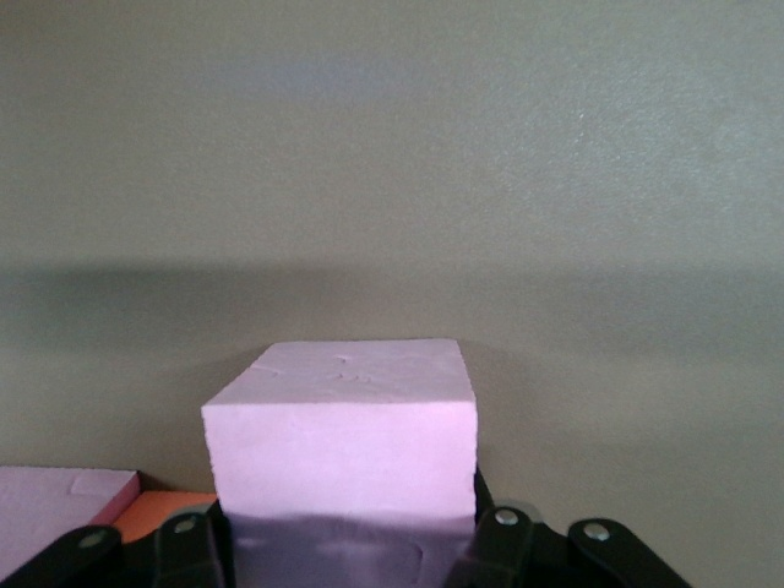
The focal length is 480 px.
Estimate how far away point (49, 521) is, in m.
0.14
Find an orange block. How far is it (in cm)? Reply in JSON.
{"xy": [153, 507], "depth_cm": 16.5}
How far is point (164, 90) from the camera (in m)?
0.15
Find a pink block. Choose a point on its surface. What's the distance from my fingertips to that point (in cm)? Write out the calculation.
Where the fingertips would meet: pixel (363, 468), depth ≈ 16.4 cm
Pink block: pixel (341, 444), depth ≈ 10.6 cm
Forward = object depth - fingertip depth = 10.6 - 16.4 = -5.8 cm
Right of the fingertips ≈ -0.1 cm
Down from the fingertips ≈ -2.7 cm
Straight-line distance = √(forward² + right² + down²) = √((-5.8)² + (-0.1)² + (-2.7)²) = 6.4 cm
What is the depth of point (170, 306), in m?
0.17
